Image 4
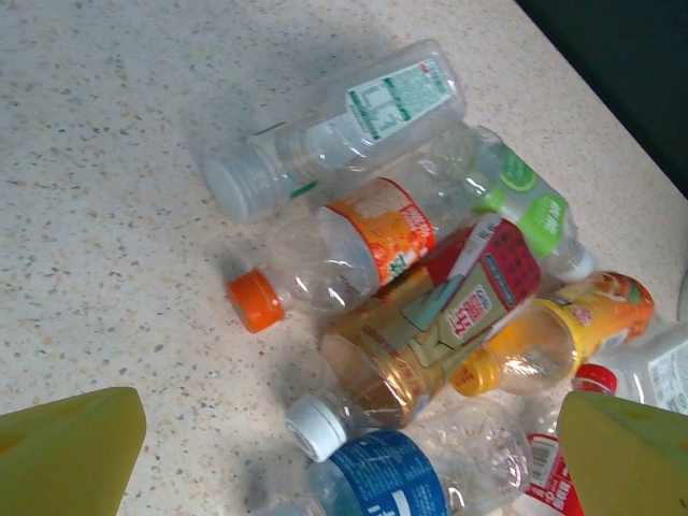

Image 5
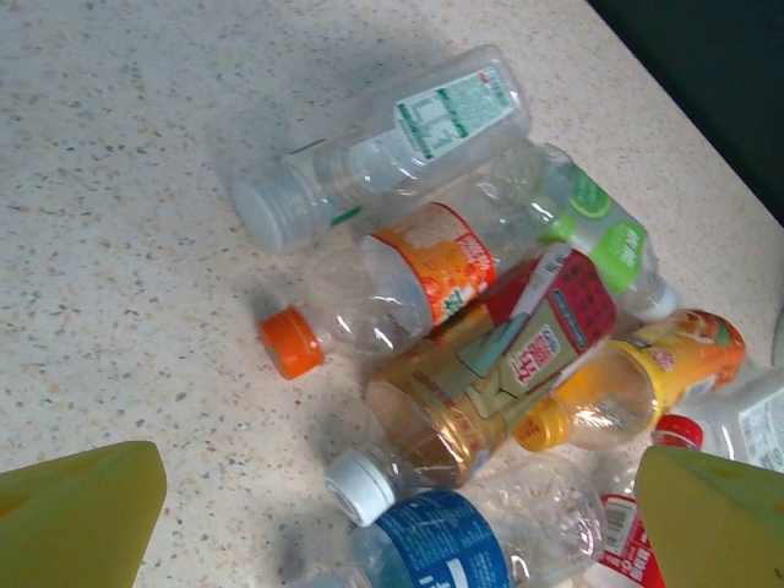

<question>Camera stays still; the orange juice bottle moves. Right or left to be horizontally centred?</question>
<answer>left</answer>
